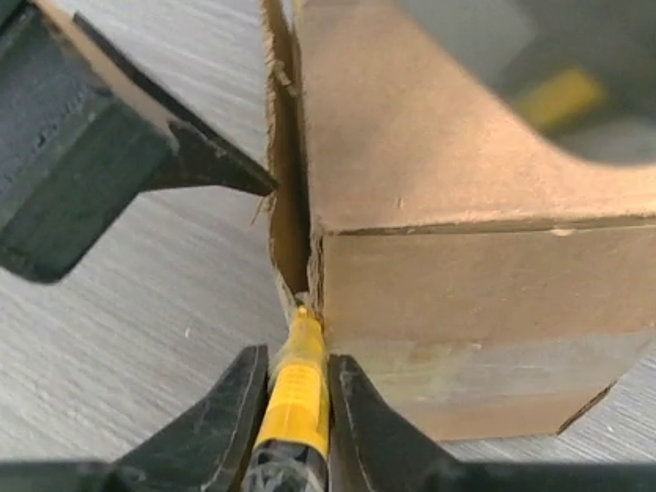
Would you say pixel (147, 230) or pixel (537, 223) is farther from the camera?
The farther one is pixel (147, 230).
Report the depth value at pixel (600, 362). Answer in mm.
Close to 181 mm.
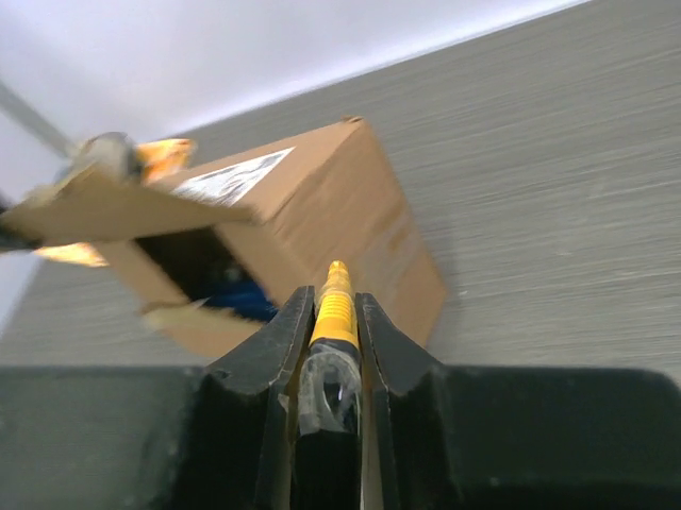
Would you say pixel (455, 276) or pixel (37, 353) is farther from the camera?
The farther one is pixel (37, 353).
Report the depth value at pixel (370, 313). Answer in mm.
Close to 118 mm.
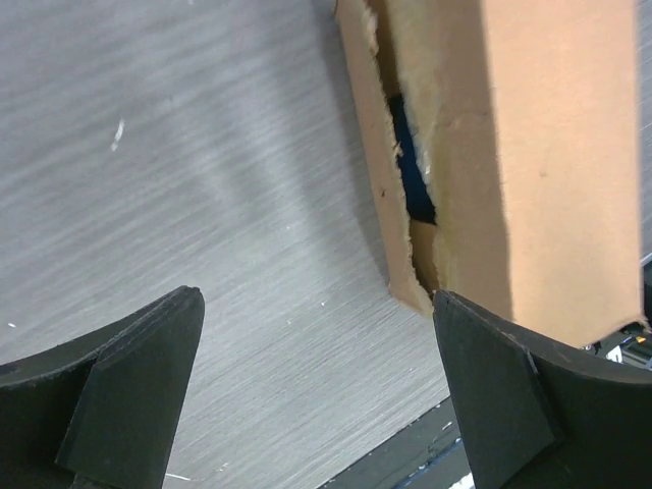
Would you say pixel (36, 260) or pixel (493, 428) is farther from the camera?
The farther one is pixel (36, 260).
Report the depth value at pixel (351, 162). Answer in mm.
Close to 352 mm.
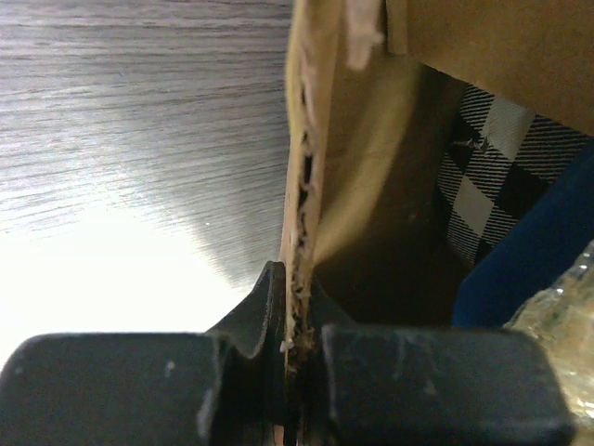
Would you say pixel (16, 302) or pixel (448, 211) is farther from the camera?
The farther one is pixel (448, 211).
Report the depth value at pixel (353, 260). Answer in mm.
Close to 201 mm.
